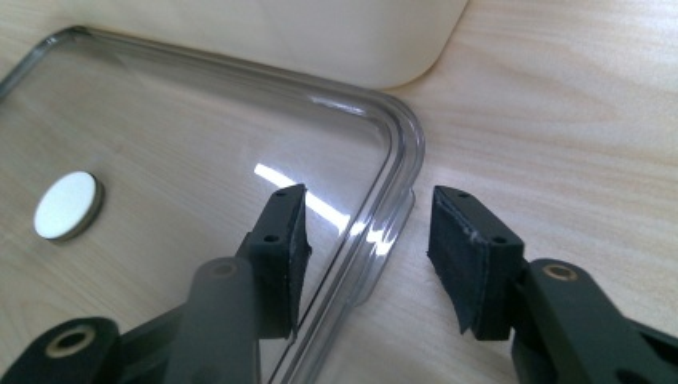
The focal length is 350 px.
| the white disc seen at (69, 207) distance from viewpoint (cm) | 16 |
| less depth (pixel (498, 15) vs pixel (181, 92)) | pixel (498, 15) |
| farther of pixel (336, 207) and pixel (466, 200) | pixel (336, 207) |
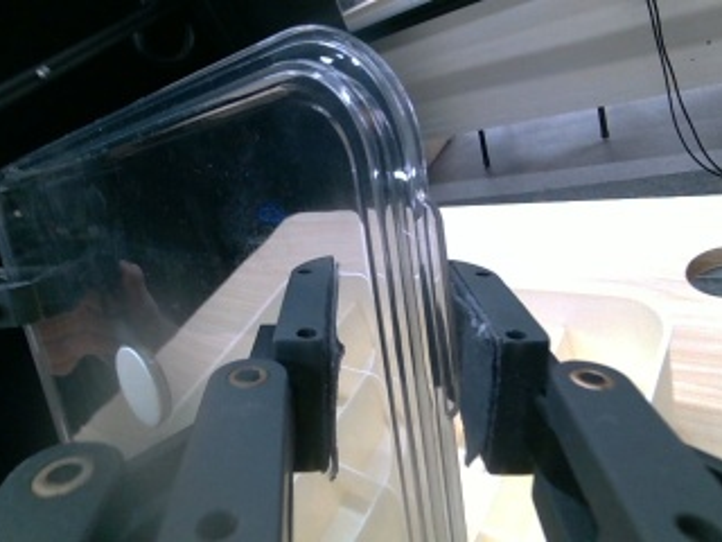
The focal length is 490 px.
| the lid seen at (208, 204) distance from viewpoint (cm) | 19 |
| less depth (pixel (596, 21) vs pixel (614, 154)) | pixel (596, 21) |
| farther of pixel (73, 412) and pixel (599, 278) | pixel (599, 278) |
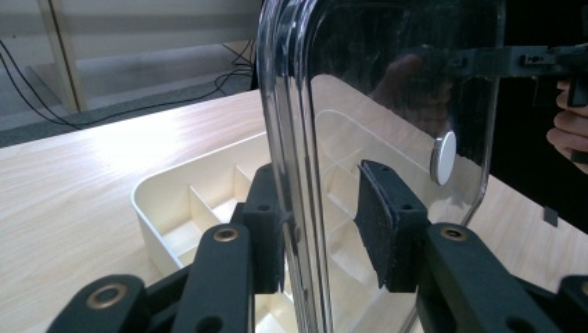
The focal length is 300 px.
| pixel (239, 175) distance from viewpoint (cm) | 33 |
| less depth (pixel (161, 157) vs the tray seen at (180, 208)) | tray seen at (180, 208) |
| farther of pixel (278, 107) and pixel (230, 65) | pixel (230, 65) |
